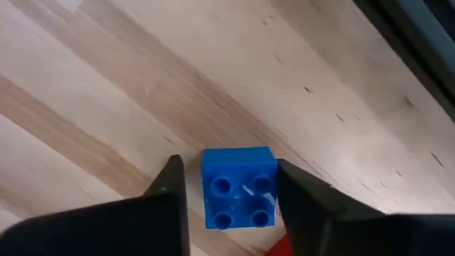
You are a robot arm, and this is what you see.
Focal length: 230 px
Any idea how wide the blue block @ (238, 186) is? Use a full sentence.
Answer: Side to side, the width of the blue block @ (238, 186) is about 29 millimetres.
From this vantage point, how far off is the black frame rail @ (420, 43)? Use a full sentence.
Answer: In camera coordinates, the black frame rail @ (420, 43) has a depth of 94 millimetres.
